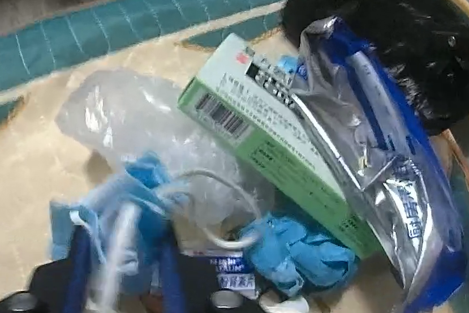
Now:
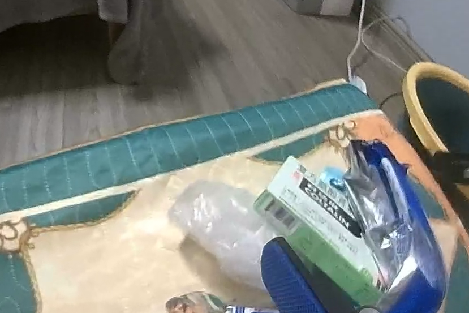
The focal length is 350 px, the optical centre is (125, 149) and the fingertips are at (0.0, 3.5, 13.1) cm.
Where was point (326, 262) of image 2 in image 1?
[295, 186]
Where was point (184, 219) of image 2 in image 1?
[74, 126]
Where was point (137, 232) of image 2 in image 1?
[30, 151]
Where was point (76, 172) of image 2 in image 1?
out of view
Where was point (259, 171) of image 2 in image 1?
[192, 59]
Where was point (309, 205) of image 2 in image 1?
[263, 101]
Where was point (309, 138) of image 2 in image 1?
[258, 20]
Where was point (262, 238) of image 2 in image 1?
[195, 147]
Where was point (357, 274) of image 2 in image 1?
[341, 203]
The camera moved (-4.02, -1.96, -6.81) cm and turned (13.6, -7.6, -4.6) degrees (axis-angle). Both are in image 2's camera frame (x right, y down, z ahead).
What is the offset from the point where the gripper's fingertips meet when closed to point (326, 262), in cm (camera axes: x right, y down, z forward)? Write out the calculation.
In image 1: (295, 186)
Lens distortion: too large to triangulate
Depth ≈ 18.8 cm
Right of the camera ≈ 12.8 cm
Down from the camera ≈ 7.2 cm
From the fingertips = (right, down, depth) - fingertips = (12.8, 7.2, 18.8) - (0.0, 3.5, 13.1) = (12.8, 3.7, 5.7) cm
Is that point where the fingertips would close? no
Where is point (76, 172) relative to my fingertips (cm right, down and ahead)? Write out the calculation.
In image 1: out of view, so can't triangulate
Depth ≈ 29.0 cm
Right of the camera = (x - centre x) × depth / focal length = (76 - 125) × 29.0 / 350 = -4.1 cm
Down from the camera = (y - centre y) × depth / focal length = (172 - 149) × 29.0 / 350 = 1.9 cm
From the fingertips = (right, down, depth) - fingertips = (-4.1, 1.9, 29.0) - (0.0, 3.5, 13.1) = (-4.1, -1.6, 15.9) cm
Is that point where the fingertips would close? no
